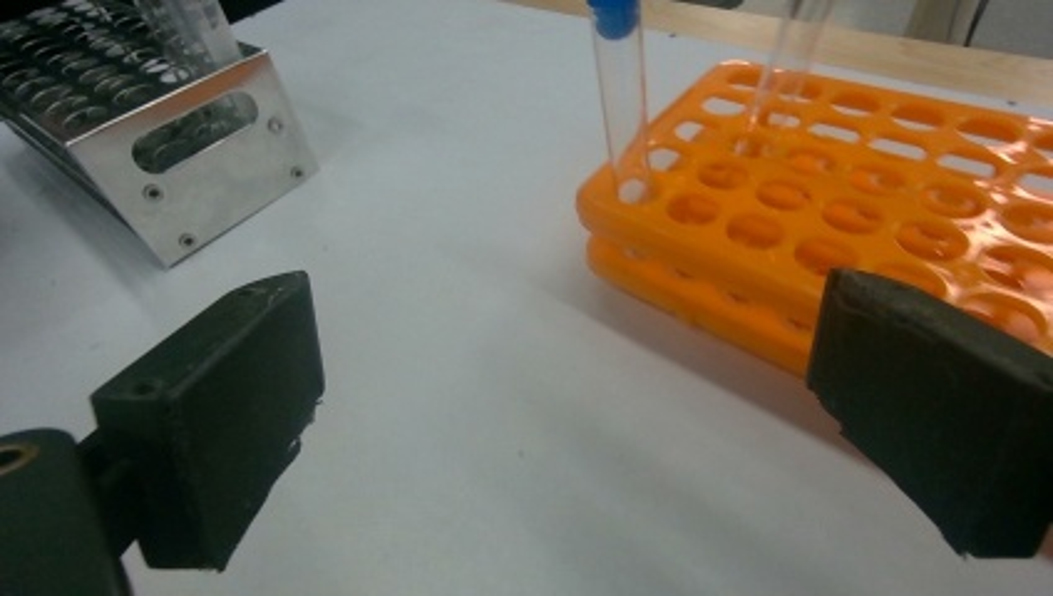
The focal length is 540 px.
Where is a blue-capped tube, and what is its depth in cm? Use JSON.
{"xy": [627, 55], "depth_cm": 15.9}
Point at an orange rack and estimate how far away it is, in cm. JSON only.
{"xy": [892, 185], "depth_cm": 18.5}
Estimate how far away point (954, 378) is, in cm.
6.5
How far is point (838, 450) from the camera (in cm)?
17.2
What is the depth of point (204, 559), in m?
0.064
